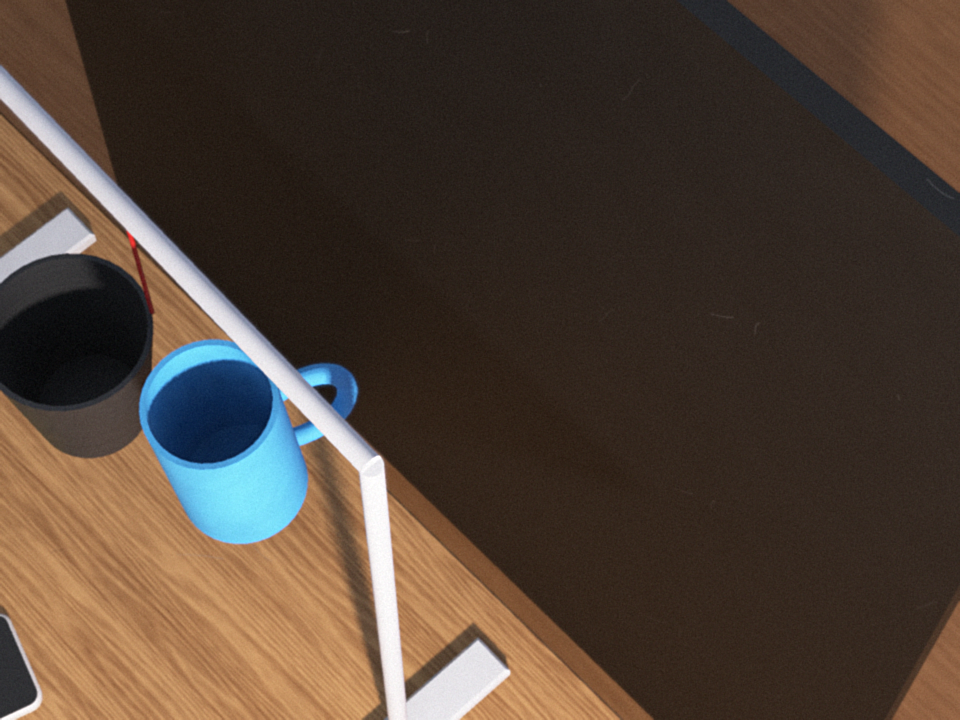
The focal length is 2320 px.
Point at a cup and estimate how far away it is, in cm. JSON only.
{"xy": [76, 351], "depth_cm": 129.4}
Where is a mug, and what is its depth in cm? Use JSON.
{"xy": [220, 423], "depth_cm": 118.0}
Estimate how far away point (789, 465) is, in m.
1.60
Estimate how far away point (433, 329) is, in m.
2.00
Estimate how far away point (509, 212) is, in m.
1.69
